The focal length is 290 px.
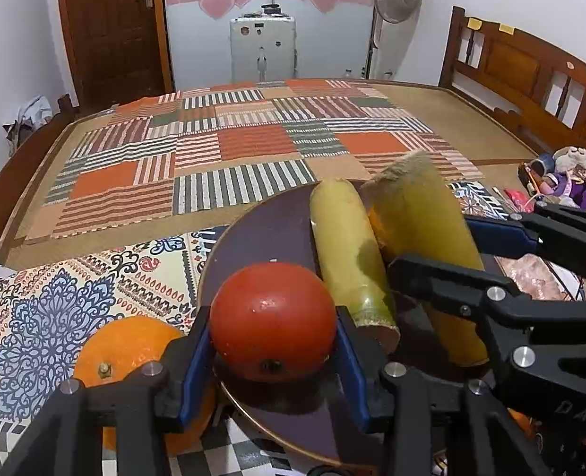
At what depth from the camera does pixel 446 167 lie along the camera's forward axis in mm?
680

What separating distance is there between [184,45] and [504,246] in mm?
2012

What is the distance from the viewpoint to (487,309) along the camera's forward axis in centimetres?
7.7

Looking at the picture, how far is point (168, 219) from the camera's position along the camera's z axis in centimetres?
49.1

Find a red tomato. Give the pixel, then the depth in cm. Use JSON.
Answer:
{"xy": [272, 321], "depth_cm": 9.2}

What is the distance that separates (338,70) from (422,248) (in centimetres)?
219.7

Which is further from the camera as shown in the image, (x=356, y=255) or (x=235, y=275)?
(x=356, y=255)

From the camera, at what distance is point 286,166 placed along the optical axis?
0.62 meters

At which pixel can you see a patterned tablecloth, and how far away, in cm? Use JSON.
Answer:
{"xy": [38, 304], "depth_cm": 15.5}

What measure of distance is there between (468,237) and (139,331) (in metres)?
0.14

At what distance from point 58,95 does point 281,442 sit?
2.76m

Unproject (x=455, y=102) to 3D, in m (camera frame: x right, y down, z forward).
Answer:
(0.830, -0.679, 1.184)

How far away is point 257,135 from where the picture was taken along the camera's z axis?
2.367ft

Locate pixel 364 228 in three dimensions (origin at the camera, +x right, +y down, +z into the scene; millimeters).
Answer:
(40, -6, 161)

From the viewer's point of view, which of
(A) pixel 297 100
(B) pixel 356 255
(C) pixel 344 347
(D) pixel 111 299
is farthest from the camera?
(A) pixel 297 100

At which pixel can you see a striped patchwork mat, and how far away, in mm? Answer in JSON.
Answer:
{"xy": [237, 148], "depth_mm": 673}

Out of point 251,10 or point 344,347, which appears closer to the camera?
point 344,347

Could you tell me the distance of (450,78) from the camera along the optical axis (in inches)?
50.41

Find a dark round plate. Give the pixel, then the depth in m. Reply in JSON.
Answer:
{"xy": [265, 233], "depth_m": 0.190}

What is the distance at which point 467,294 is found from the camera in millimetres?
88

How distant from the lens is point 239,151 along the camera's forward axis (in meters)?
0.67
